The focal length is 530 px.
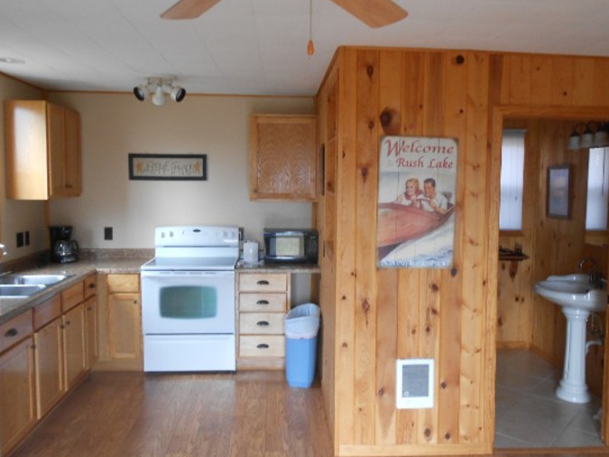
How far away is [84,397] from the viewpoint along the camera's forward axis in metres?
3.90

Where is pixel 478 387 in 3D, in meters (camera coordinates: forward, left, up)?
(3.11, -1.03, -0.94)

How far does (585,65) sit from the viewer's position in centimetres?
302

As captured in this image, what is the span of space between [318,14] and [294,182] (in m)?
2.18

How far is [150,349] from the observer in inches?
169

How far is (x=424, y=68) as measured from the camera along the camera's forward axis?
9.68 feet

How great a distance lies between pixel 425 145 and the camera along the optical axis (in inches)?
117

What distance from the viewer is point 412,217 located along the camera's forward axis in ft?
9.83

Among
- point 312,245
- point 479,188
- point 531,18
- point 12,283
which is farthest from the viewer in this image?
point 312,245

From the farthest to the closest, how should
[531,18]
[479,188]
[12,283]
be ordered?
[12,283]
[479,188]
[531,18]

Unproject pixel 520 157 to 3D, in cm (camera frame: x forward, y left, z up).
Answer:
(503, -205, 67)

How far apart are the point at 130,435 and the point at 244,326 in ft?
4.19

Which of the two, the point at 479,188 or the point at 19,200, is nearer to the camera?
the point at 479,188

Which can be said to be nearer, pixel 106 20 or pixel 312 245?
pixel 106 20

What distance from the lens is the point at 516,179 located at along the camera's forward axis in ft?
16.6

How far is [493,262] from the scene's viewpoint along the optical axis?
3.05 metres

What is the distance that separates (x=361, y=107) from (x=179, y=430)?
230 cm

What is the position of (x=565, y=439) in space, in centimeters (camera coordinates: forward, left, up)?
(332, -164, -133)

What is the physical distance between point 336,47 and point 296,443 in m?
2.35

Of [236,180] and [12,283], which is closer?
[12,283]

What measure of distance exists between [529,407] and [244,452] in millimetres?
2068

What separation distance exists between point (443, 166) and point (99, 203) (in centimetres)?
312

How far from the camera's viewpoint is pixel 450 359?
122 inches
